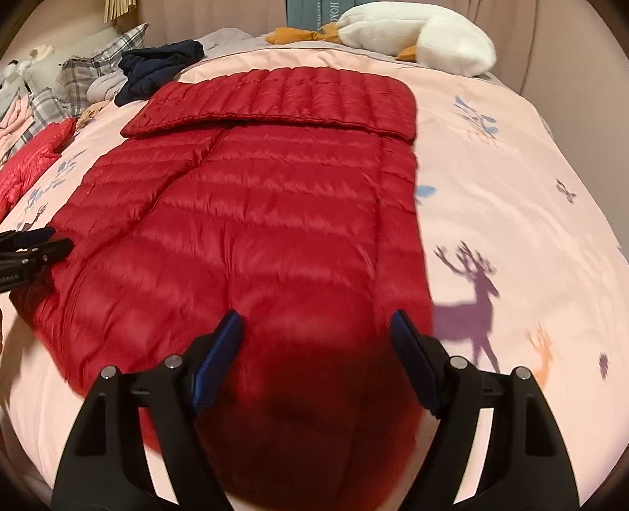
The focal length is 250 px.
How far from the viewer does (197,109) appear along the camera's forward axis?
250 mm

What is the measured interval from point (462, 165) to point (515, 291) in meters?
0.17

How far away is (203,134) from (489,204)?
12.34 inches

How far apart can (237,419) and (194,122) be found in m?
0.31

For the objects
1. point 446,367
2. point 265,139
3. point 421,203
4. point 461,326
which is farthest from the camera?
point 265,139

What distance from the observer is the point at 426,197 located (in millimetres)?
195

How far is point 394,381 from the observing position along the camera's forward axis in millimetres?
108

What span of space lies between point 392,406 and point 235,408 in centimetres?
7.7

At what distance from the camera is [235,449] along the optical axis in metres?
0.09

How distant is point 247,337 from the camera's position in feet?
0.39

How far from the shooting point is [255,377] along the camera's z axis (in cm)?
10.8

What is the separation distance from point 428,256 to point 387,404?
0.332ft

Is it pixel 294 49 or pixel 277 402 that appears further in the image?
pixel 294 49

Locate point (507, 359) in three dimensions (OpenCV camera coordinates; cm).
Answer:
(12.1, 6.7, 10.8)

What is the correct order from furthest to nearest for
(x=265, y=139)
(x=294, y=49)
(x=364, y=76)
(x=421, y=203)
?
(x=294, y=49), (x=364, y=76), (x=265, y=139), (x=421, y=203)

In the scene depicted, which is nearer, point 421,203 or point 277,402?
point 277,402

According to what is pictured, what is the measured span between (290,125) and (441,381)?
0.25 m

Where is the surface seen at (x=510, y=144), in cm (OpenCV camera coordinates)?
(34.2, -19.2, 29.3)

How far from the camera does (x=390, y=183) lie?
0.18m

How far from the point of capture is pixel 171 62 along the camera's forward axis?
17.80 inches

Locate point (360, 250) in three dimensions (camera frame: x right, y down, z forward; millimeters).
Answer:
(28, -3, 150)

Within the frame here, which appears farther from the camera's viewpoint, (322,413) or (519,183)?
(519,183)

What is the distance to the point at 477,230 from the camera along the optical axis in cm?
17.2
